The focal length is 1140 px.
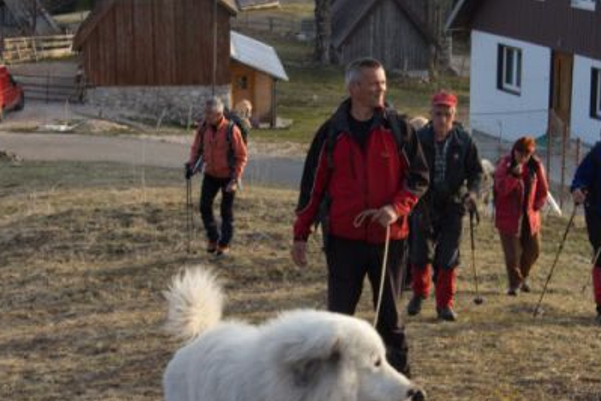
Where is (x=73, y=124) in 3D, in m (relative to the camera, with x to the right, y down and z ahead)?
(-7.32, -2.46, 37.34)

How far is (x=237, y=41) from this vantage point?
42819mm

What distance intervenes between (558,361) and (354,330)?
513cm

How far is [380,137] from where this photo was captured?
7747 millimetres

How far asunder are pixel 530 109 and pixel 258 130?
30.4 feet

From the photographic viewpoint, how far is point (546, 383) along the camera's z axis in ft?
29.8

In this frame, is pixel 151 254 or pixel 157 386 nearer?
pixel 157 386

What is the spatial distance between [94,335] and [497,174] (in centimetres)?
480

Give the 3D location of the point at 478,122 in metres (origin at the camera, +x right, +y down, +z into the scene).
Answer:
(5.57, -2.43, 35.42)

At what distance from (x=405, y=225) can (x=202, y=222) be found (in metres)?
7.31

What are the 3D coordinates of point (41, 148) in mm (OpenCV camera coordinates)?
(-7114, -1436, 31920)

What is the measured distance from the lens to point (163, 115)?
4097 centimetres

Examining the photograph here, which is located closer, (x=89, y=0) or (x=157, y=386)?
(x=157, y=386)

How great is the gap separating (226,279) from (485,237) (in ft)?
17.3

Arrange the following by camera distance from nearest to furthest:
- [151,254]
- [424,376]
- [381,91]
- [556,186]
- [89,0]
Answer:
[381,91], [424,376], [151,254], [556,186], [89,0]

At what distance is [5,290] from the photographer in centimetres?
1345

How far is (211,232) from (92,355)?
3.87m

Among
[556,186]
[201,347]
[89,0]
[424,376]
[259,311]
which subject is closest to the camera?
[201,347]

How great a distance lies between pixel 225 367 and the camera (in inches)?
217

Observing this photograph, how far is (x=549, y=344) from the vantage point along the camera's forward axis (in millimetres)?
10408

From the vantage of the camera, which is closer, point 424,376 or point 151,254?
point 424,376

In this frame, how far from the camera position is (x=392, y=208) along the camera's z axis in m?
7.66

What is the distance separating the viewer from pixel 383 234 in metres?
7.79
